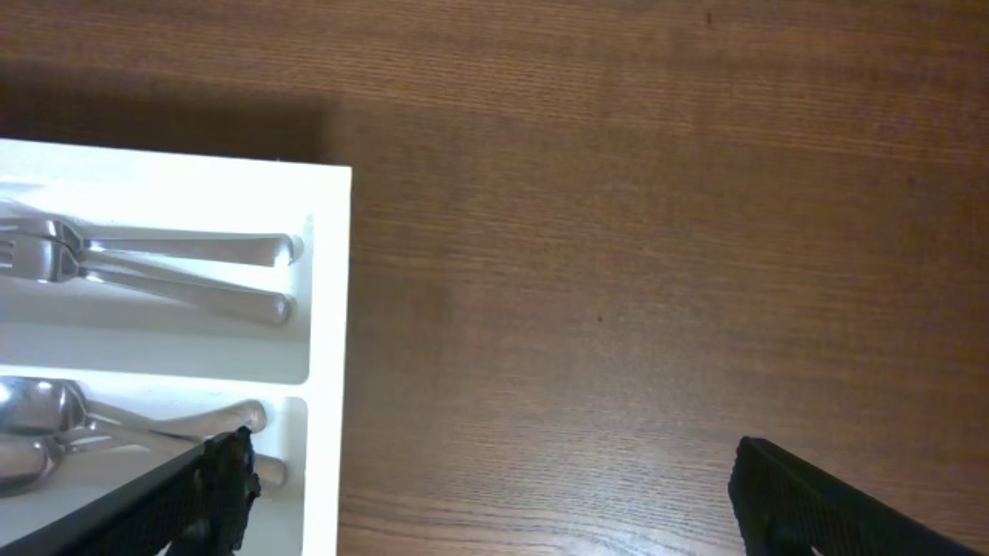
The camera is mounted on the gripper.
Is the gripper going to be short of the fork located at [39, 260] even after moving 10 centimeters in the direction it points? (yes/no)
yes
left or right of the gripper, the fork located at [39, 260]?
left
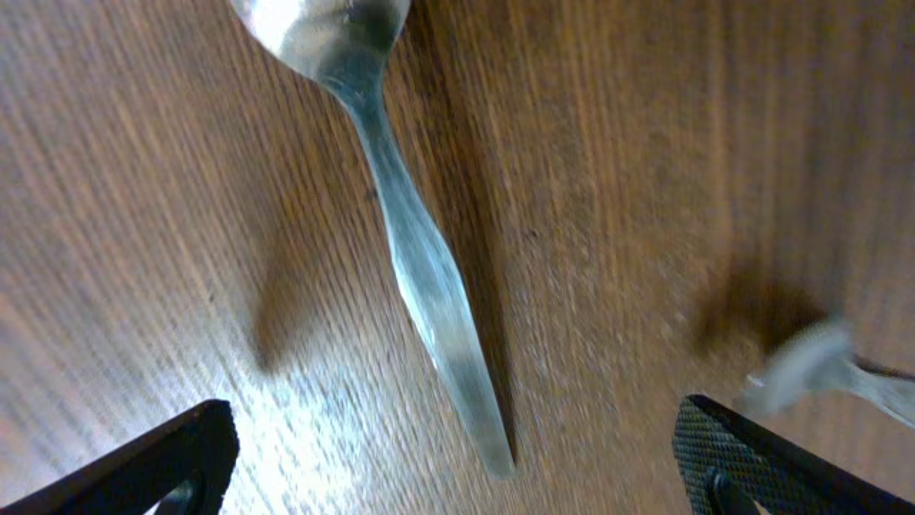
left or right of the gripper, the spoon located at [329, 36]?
left
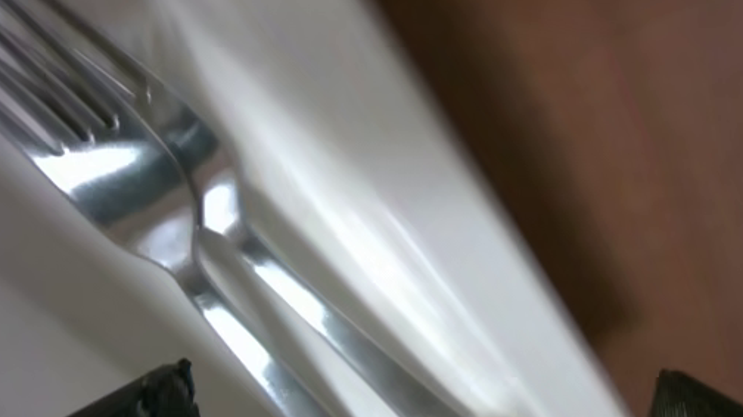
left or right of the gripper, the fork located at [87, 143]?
left
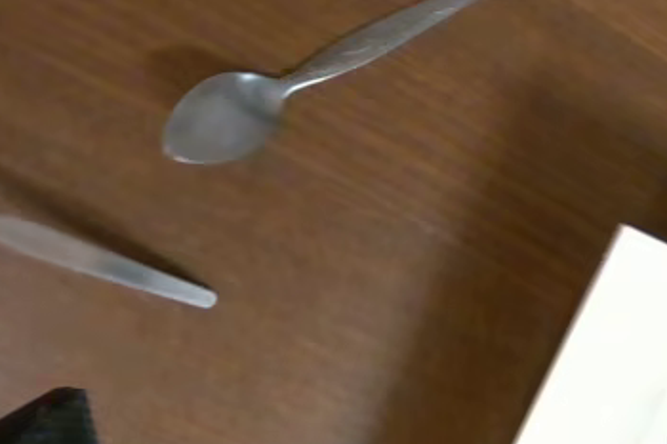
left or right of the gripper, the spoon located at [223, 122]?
left
